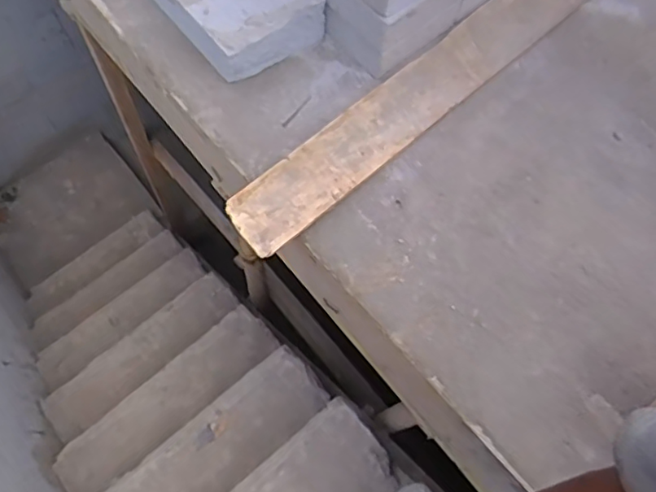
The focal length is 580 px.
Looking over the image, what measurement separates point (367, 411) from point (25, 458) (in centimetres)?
103.4

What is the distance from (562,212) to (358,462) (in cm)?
85.5

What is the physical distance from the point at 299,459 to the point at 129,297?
4.700ft

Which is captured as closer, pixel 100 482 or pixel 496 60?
pixel 496 60

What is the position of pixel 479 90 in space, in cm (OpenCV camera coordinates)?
(27.3, -28.2, 103.0)

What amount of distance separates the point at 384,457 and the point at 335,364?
0.81 metres

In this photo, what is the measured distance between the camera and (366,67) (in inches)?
40.34

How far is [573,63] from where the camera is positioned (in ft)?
3.53

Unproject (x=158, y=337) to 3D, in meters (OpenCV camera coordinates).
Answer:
(-0.677, 0.356, 2.333)

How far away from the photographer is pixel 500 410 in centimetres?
85.1

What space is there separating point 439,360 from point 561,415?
181mm

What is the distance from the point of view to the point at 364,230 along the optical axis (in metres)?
0.93

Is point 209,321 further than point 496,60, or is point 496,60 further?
point 209,321

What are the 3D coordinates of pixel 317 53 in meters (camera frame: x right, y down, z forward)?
(-0.019, -0.359, 1.046)

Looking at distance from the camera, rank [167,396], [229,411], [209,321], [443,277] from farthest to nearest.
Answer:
[209,321]
[167,396]
[229,411]
[443,277]

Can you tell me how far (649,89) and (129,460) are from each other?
5.889ft

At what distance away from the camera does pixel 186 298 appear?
7.770ft

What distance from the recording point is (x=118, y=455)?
1918mm

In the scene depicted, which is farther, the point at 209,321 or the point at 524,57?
the point at 209,321

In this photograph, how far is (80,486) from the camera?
1.92m

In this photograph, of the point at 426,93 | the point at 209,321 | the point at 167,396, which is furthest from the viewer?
the point at 209,321

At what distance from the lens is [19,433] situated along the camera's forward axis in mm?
1832

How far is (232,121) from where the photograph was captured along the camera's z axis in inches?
39.05
